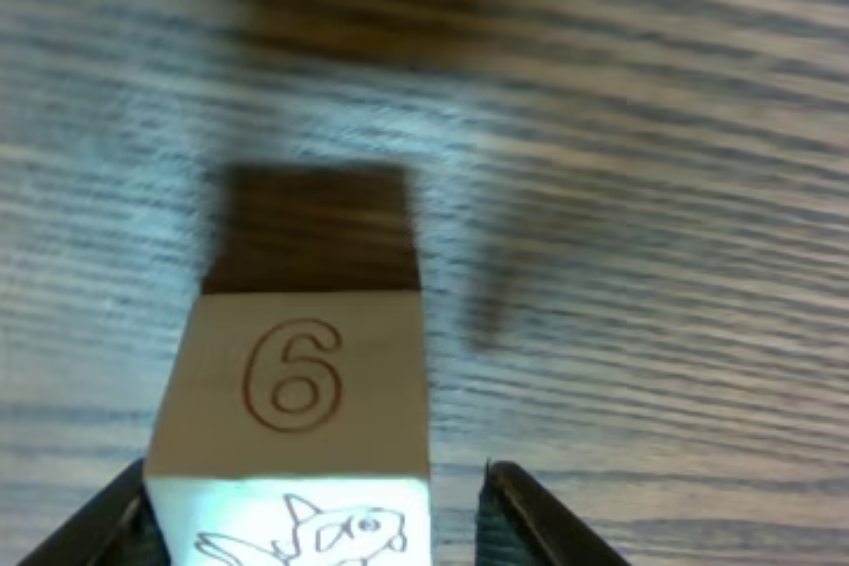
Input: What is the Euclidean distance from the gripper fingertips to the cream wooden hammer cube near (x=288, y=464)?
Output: approximately 19 mm
